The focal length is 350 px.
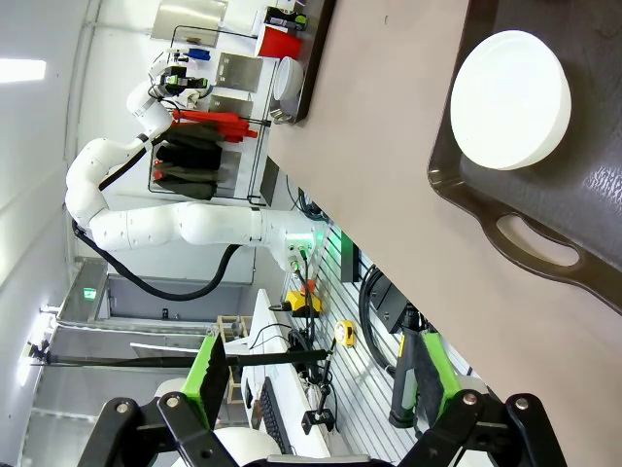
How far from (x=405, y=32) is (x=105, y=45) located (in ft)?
14.658

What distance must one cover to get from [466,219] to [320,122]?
462 mm

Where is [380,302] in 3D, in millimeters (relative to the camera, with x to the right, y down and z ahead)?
(130, 122, 691)

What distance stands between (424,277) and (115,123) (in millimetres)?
4549

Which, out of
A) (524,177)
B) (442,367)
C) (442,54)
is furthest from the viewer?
(442,54)

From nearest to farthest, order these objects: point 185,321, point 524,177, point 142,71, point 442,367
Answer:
1. point 442,367
2. point 524,177
3. point 142,71
4. point 185,321

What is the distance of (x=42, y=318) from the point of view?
11.010 ft

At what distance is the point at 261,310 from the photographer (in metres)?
1.316

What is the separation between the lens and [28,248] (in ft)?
9.816

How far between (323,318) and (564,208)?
0.780 m

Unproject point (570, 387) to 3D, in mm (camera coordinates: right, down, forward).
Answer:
(194, 111, 201)

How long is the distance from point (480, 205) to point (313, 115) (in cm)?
53.9

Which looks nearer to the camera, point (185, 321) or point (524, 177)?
point (524, 177)

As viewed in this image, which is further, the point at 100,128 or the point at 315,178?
the point at 100,128

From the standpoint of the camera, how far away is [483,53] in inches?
9.34

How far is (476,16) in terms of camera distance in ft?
0.926

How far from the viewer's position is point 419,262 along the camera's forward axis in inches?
15.48

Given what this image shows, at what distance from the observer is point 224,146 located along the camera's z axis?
14.145 ft

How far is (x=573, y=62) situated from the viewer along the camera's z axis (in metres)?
0.203

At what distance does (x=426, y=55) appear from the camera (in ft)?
1.290

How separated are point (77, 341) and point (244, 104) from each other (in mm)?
3622

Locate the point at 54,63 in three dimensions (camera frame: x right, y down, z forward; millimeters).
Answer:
(-2863, -1947, 2745)

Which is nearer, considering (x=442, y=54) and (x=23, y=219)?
(x=442, y=54)
